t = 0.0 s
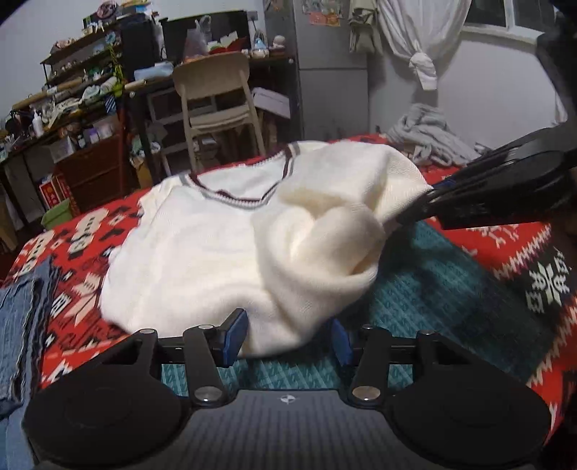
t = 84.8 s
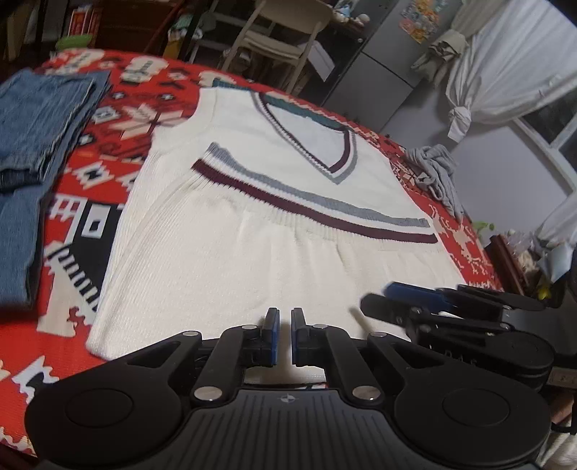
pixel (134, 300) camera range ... 0.138 meters
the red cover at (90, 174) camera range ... 0.175 meters
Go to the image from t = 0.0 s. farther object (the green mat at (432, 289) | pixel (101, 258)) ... pixel (101, 258)
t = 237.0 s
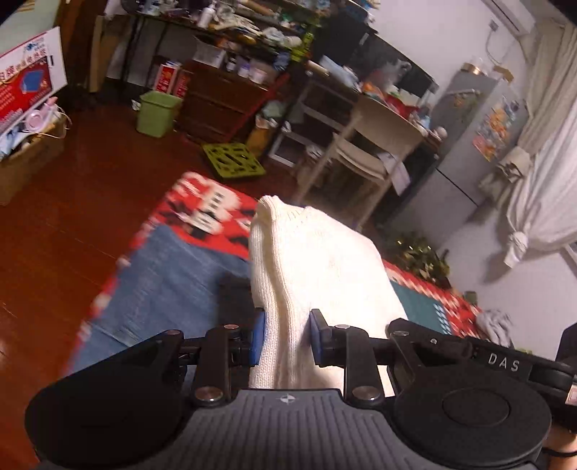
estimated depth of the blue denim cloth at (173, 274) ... 0.258 meters
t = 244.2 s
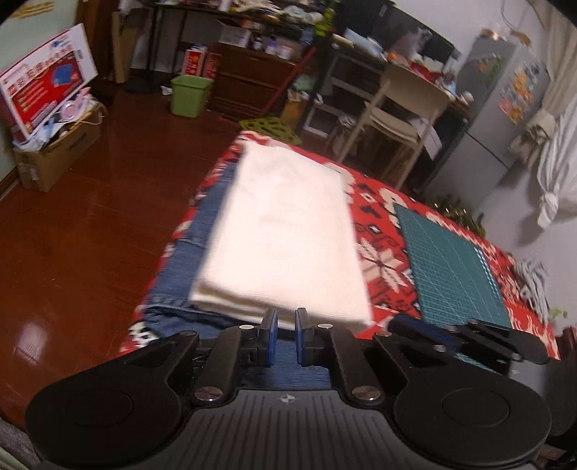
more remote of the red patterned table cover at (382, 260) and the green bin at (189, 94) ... the green bin
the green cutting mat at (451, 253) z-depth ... 0.475 meters
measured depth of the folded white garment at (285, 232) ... 0.234 meters
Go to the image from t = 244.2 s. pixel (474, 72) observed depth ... 1.216 meters
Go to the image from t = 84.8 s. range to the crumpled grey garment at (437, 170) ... 0.530 meters
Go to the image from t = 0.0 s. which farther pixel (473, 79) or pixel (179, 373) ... pixel (473, 79)
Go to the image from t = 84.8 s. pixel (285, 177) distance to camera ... 0.278 meters
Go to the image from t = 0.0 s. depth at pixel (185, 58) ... 1.176 meters
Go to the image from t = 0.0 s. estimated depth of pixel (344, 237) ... 0.140 meters
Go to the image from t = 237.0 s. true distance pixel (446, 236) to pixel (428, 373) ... 2.059 meters
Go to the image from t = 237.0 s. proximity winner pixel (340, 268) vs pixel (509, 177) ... pixel (340, 268)
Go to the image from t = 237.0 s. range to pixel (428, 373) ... 0.063 meters
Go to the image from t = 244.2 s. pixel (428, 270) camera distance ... 0.406 meters
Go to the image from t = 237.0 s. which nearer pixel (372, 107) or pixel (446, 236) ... pixel (372, 107)
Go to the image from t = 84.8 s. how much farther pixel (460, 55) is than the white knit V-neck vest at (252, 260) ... 0.840 meters
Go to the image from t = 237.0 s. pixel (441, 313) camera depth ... 0.538 meters
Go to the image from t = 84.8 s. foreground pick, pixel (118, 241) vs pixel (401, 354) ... pixel (401, 354)
